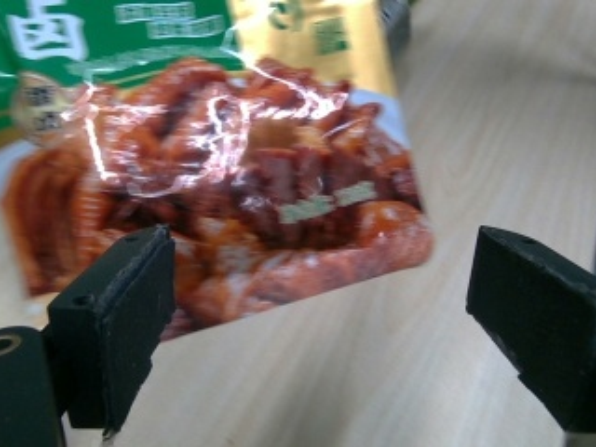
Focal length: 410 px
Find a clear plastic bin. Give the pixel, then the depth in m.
I can't see the clear plastic bin here.

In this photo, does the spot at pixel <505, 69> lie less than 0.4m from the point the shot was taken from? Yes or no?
yes

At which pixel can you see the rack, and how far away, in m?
I don't see the rack anywhere in the frame.

